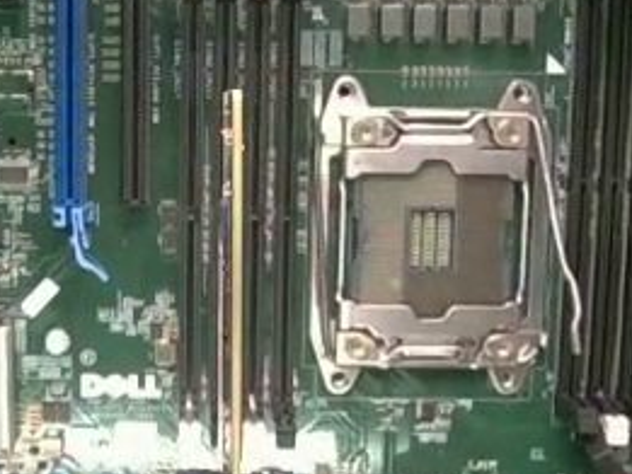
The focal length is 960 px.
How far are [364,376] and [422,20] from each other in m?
0.12

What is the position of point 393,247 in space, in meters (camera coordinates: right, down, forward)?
(0.024, 0.003, 0.314)

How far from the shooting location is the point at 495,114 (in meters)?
0.31

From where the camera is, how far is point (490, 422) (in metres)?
0.33

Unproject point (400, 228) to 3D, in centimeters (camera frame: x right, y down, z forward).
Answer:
(2.6, -0.3, 31.4)

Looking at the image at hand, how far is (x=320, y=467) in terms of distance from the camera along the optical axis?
32.4cm

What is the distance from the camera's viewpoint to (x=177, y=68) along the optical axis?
0.982 feet

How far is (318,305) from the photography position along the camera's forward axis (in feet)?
1.03

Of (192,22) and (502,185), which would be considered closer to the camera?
(192,22)

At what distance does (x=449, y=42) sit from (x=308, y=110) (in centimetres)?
4.9

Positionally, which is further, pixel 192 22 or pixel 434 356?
pixel 434 356

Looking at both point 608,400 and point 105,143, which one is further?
point 608,400

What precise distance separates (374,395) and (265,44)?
12.0 centimetres

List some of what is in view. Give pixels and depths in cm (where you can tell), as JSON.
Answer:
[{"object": "empty processor socket", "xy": [432, 228], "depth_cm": 31.5}, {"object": "green motherboard", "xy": [8, 131], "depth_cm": 29.4}, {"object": "ram", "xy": [236, 296]}]

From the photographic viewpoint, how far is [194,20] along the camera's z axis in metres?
0.29

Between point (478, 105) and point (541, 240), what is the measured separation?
4.8 cm

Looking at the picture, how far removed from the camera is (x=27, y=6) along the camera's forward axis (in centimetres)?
29.0

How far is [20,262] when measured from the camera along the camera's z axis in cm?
30.0
